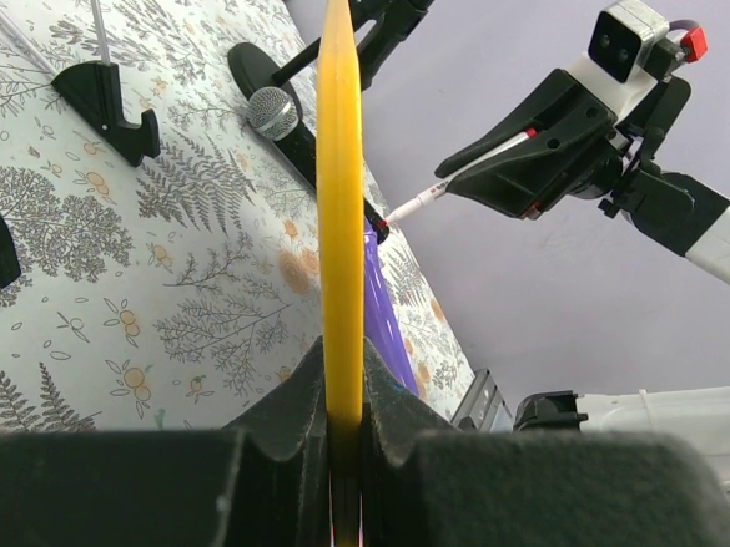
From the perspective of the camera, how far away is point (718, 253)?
0.417 metres

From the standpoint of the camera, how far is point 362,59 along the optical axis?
601 mm

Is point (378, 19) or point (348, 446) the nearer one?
point (348, 446)

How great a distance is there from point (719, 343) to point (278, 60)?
739mm

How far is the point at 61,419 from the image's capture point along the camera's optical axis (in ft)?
0.723

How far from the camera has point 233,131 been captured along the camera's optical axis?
1.590 feet

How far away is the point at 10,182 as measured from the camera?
0.254 meters

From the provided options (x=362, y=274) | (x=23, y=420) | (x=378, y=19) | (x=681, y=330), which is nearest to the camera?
(x=362, y=274)

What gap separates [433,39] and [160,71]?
20.22 inches

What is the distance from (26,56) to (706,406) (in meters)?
0.612

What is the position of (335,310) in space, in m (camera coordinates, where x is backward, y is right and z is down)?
(-0.077, -0.005, 0.006)

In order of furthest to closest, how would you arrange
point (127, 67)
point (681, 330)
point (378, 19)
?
point (681, 330)
point (378, 19)
point (127, 67)

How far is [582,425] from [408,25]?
1.533 ft

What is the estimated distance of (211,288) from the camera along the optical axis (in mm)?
350

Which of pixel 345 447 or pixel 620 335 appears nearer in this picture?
pixel 345 447

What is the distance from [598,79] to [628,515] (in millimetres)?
398

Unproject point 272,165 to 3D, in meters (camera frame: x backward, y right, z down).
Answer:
(-0.524, -0.099, -0.116)

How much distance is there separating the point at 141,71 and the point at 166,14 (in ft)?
0.395

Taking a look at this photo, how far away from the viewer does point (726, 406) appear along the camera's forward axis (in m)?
0.451

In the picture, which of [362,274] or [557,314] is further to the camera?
[557,314]

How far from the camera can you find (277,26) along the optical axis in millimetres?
751

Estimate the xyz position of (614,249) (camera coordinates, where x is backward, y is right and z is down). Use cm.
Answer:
(-73.4, 37.0, -3.5)

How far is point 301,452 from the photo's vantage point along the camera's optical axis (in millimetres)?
70
